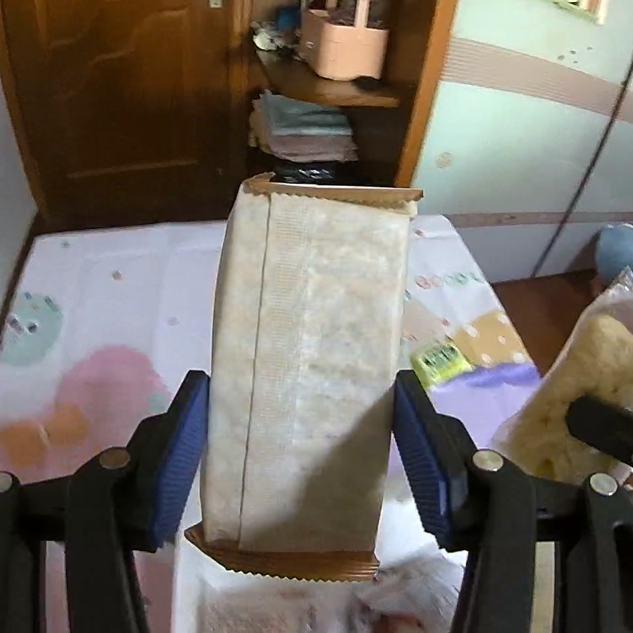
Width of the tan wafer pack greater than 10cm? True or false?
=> false
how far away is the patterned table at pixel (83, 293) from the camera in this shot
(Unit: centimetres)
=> ~48.2cm
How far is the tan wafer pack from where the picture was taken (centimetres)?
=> ~11.2cm
